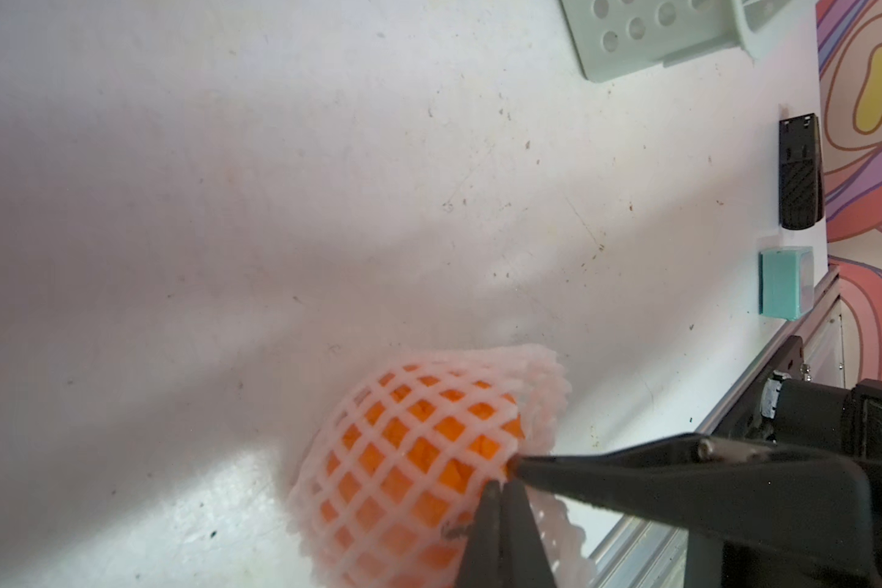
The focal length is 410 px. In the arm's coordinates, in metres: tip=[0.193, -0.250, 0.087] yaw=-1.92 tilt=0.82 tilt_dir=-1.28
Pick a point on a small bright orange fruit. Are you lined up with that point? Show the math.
Small bright orange fruit: pixel (429, 463)
Going straight down, the gripper lands at: (469, 484)
Error right in the picture ~ -0.007 m
Error up in the picture ~ 0.004 m
Picture right, in the arm's axes = (cos(yaw), sin(yaw)) = (cos(-1.92), sin(-1.92)) = (-0.342, -0.940)
Picture up, in the arm's axes = (-sin(yaw), cos(yaw)) = (0.940, -0.342)
Move = error right * picture right + error up * picture up = -0.007 * (-0.342, -0.940) + 0.004 * (0.940, -0.342) = (0.006, 0.005) m
Goal = tip + move = (0.193, -0.250) + (0.006, 0.005) = (0.199, -0.245) m
Distance to move = sqrt(0.006**2 + 0.005**2) = 0.008 m
Lined up (within 0.02 m)? 0.008 < 0.02, so yes
